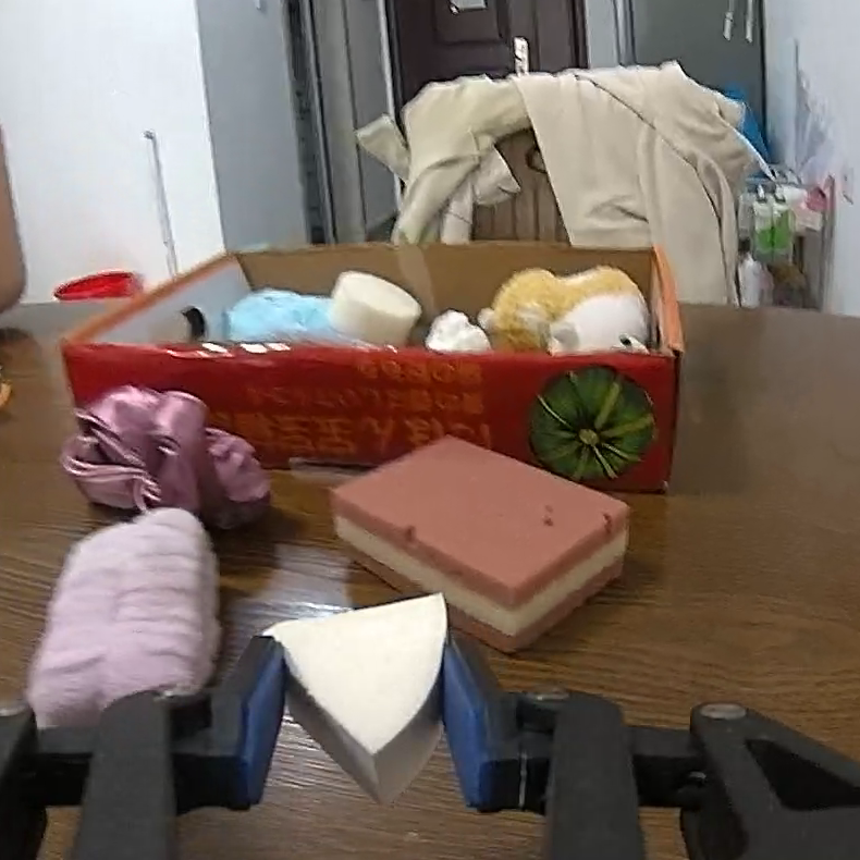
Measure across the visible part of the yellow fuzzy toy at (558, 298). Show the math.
True span ≈ 9.5 cm
Endpoints: (489, 335), (615, 268)
Span in the image = √((615 - 489)² + (335 - 268)²) = 143 px
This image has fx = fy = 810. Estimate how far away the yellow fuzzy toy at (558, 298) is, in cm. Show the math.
Distance from the camera = focal length · true span / span in the image = 810 · 9.5 / 143 = 53.8 cm
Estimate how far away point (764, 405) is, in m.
0.439
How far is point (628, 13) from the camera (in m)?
2.476
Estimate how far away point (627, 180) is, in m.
1.036
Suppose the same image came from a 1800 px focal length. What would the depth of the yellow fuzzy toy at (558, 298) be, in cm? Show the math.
Distance from the camera = focal length · true span / span in the image = 1800 · 9.5 / 143 = 119.6 cm
